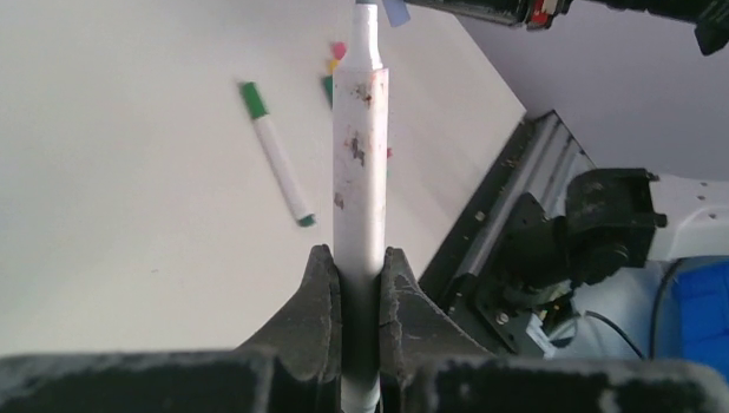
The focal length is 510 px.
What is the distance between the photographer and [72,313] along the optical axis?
271 millimetres

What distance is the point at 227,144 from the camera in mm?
374

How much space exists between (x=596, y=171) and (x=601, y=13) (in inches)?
11.69

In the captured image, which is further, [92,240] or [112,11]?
[112,11]

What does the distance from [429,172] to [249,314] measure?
25.0cm

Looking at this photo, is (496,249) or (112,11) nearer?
(112,11)

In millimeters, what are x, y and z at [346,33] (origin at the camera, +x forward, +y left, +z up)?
(514, 18, 176)

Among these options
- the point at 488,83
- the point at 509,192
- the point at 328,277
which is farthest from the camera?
the point at 488,83

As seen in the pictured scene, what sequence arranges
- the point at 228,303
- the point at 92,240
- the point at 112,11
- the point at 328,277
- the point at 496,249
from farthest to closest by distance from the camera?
the point at 496,249, the point at 112,11, the point at 228,303, the point at 92,240, the point at 328,277

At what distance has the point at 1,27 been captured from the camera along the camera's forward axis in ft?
1.002

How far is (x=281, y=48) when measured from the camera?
44.8cm

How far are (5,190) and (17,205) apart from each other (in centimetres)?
1.0

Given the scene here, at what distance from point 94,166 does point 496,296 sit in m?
0.356

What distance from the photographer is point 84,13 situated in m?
0.342

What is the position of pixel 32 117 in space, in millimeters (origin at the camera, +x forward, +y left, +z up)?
(296, 194, 52)

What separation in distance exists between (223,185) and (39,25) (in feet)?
0.498

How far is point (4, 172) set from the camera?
276mm

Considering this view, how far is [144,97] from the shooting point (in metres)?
0.346

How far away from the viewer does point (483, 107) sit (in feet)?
2.070

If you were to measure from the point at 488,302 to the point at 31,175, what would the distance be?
37.3cm

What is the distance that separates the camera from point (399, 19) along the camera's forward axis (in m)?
0.297

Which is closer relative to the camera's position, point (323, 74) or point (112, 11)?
point (112, 11)

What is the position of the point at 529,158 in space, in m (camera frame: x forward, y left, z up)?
(0.640, -0.210, 0.061)
